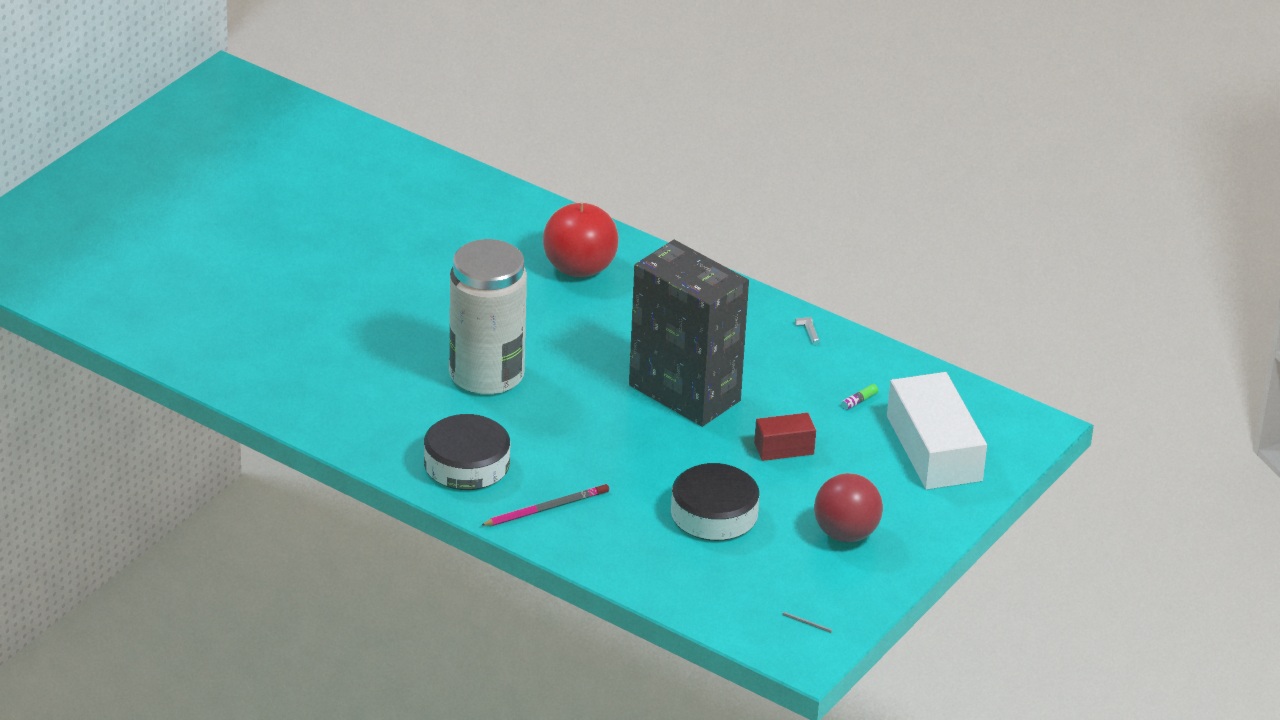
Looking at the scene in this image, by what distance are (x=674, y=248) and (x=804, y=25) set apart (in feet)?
6.132

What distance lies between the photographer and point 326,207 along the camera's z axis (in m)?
4.120

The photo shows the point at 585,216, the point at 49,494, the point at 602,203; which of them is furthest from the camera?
the point at 602,203

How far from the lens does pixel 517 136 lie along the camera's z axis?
17.637 feet

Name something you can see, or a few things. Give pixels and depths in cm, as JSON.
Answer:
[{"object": "hex key", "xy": [809, 327], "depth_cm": 396.9}]

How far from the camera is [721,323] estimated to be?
377.9 centimetres

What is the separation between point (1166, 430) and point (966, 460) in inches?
46.68

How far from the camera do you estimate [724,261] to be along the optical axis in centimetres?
515.5

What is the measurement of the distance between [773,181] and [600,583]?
1.746 meters

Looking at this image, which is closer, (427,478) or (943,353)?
(427,478)

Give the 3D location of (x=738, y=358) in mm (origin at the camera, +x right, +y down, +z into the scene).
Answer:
(99, -2, 3835)

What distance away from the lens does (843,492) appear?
3.666 m

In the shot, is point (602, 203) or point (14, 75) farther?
point (602, 203)

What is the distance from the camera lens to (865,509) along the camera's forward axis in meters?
3.664

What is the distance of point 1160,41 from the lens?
5.640 m

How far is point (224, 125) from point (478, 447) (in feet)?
2.215

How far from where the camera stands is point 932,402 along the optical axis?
3.808 m

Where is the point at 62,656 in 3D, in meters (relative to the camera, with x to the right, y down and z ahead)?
(-0.676, 0.347, 4.473)
